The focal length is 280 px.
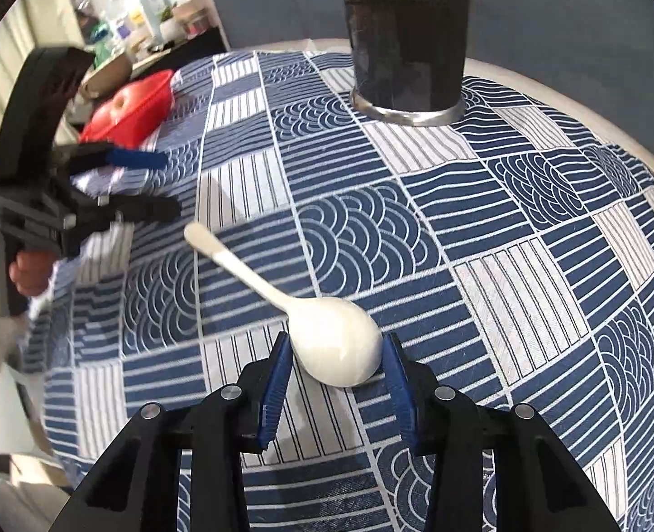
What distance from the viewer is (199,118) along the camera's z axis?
284mm

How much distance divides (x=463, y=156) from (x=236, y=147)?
193mm

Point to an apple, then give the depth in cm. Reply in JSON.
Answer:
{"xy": [123, 101], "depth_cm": 23.9}

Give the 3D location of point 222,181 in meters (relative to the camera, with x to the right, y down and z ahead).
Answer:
(-0.085, -0.069, 0.209)

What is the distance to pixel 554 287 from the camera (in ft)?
0.41

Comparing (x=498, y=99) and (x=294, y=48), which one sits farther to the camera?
(x=294, y=48)

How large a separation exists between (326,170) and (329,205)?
35 millimetres

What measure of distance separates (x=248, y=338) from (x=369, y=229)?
0.09m

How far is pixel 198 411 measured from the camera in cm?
6.5

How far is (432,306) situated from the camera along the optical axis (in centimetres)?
13.5

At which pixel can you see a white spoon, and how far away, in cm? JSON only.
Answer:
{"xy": [334, 335], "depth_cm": 11.5}

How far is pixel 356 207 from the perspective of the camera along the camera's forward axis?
173 mm

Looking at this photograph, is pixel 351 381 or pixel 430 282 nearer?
pixel 351 381

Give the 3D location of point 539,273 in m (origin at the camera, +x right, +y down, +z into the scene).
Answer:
(0.127, 0.004, 0.131)

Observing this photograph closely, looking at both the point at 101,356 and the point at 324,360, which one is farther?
the point at 101,356

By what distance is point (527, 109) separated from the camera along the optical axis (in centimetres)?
21.3

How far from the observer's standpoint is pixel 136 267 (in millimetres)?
182

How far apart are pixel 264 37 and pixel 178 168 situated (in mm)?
413

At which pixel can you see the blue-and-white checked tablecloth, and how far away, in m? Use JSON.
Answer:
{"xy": [493, 224], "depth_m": 0.153}

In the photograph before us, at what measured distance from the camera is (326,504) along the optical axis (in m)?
0.10
